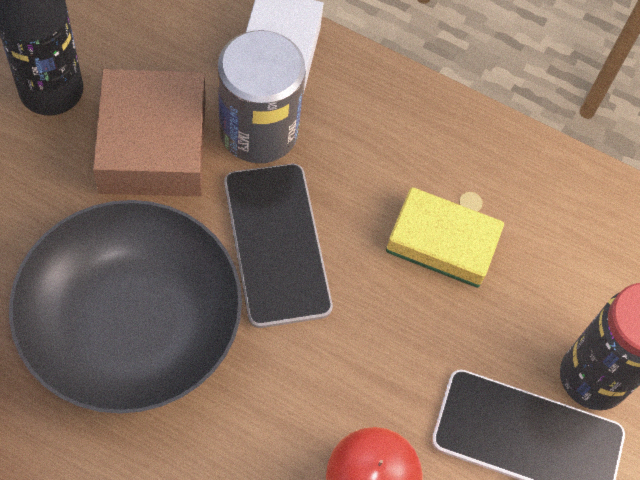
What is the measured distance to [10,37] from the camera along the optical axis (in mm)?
907

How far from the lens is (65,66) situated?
0.959 metres

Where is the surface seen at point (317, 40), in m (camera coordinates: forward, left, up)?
(1.069, 0.002, 0.195)

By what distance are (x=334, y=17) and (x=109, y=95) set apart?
1135 mm

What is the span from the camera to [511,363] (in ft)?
3.076

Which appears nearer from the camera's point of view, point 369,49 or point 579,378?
point 579,378

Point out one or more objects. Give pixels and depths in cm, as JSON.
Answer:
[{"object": "coin", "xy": [471, 201], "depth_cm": 100.1}, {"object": "phone", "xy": [524, 432], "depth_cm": 90.3}]

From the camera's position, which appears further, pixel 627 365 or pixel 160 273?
pixel 160 273

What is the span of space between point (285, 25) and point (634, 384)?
0.452 m

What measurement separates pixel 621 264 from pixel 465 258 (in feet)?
0.500

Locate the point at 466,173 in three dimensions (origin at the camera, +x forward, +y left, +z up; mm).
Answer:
(1016, -136, 62)

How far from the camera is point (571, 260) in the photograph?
98.5 cm

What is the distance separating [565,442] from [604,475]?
4.0cm

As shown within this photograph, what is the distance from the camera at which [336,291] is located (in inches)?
37.59

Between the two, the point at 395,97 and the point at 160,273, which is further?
the point at 395,97

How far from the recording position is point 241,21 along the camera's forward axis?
3.519 ft

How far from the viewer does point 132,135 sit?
37.59 inches

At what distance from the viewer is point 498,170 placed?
3.348ft
